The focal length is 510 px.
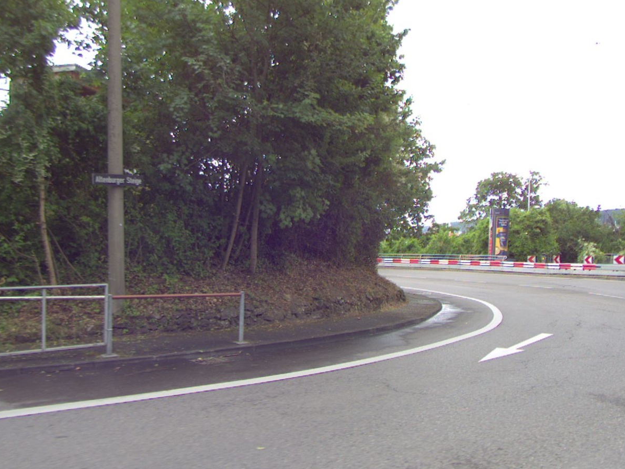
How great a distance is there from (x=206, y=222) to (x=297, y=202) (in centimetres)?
238

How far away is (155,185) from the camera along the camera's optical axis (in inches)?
448

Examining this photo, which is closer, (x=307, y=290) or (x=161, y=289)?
(x=161, y=289)

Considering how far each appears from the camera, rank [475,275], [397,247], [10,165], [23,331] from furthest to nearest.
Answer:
[397,247]
[475,275]
[10,165]
[23,331]

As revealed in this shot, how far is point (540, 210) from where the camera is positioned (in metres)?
49.5

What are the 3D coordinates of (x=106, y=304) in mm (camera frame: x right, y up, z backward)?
(-3798, -1234, -9069)

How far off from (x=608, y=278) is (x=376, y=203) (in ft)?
56.3

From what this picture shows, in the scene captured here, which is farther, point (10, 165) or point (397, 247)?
point (397, 247)

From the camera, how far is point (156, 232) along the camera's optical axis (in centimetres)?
1101

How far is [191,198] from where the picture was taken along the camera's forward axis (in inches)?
479

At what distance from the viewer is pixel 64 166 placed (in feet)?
32.8

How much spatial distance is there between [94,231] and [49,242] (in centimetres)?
103

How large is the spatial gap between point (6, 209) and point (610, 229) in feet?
188

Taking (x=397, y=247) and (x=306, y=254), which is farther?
(x=397, y=247)

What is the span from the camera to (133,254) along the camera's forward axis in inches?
421

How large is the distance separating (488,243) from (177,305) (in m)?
37.9

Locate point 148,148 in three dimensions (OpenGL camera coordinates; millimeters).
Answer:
(-3332, 1673, -10226)

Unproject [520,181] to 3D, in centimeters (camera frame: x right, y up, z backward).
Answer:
(2194, 536, -5870)

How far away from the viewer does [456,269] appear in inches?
1653

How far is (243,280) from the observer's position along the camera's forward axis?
40.9 ft

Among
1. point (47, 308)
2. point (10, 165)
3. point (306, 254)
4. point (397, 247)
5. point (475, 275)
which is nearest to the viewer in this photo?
point (47, 308)

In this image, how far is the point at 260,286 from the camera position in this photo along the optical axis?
1258 centimetres

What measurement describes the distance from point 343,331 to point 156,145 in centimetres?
566
